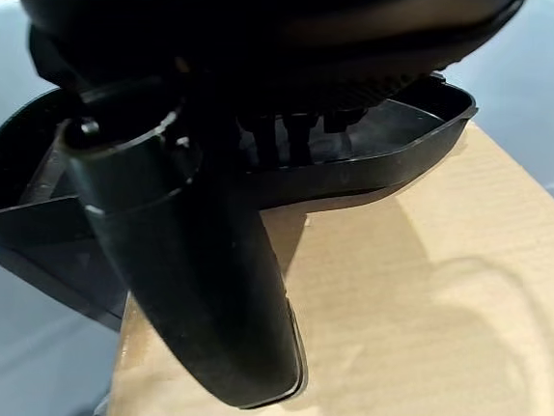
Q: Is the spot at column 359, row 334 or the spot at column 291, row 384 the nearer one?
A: the spot at column 291, row 384
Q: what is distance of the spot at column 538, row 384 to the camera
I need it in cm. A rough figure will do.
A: 10 cm
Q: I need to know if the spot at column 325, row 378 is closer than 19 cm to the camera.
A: yep
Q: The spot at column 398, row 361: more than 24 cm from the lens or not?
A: nope
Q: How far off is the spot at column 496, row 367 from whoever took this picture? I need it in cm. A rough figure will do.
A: 11 cm
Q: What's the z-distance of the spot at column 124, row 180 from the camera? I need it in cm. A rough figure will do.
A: 5 cm
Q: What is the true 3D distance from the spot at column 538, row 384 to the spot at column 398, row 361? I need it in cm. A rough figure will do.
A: 5 cm
